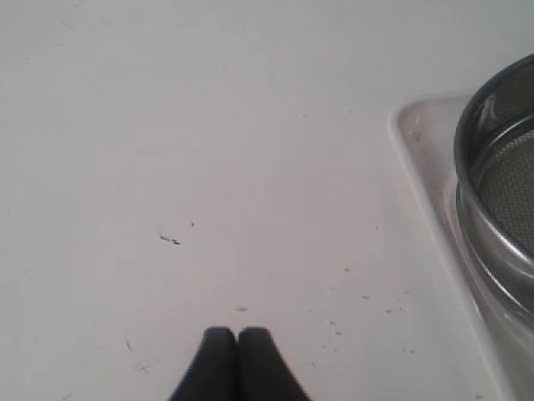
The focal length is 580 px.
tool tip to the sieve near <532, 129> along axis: 23.0 cm
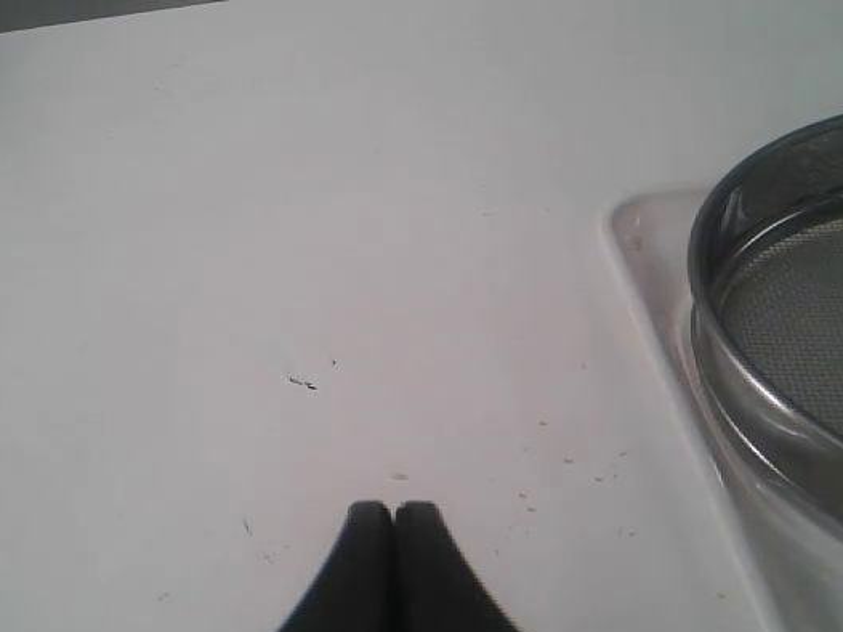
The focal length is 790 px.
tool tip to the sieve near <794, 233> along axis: 23.0 cm
